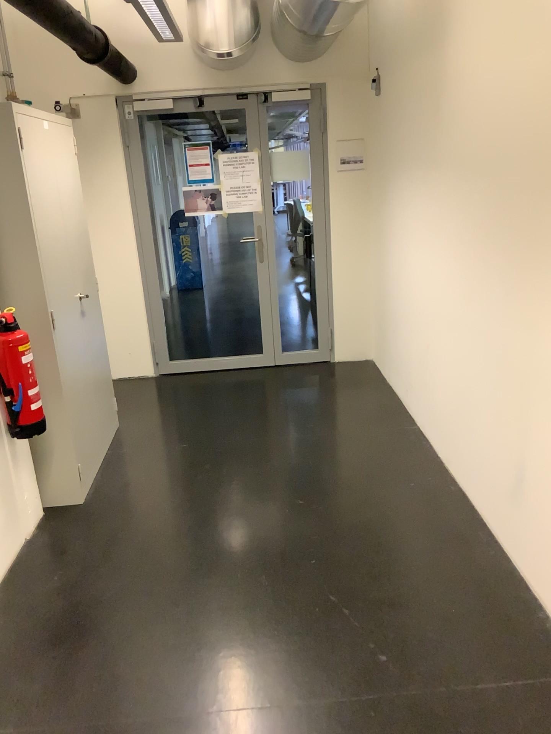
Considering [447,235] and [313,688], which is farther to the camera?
[447,235]

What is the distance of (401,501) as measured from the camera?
9.59 feet

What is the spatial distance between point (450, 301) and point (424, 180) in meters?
0.71

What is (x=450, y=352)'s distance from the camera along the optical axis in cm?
299

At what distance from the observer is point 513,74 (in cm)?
209

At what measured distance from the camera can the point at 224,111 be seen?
178 inches

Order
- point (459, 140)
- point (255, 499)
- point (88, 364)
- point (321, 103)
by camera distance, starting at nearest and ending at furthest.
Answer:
point (459, 140), point (255, 499), point (88, 364), point (321, 103)

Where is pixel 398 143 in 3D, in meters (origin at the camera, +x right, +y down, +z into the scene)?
(0.75, -1.30, 3.67)

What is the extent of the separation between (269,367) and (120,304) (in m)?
1.29

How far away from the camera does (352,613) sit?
221 centimetres

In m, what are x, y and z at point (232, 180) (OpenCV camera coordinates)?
(-0.32, -1.35, 4.60)

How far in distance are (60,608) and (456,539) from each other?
63.9 inches

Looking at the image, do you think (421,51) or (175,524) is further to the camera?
(421,51)

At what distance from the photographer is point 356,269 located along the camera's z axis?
484 centimetres

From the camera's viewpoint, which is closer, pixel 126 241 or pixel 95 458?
pixel 95 458

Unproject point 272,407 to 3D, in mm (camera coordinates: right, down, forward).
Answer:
(-11, 331, 4184)

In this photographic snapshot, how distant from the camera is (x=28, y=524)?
2.77 m

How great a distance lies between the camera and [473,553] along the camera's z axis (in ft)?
8.16

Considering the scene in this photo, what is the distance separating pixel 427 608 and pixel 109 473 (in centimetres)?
191

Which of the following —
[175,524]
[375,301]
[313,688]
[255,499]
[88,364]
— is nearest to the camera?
[313,688]

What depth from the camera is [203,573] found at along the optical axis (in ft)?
8.18

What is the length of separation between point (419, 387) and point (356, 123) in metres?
2.01

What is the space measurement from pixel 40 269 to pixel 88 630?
155cm
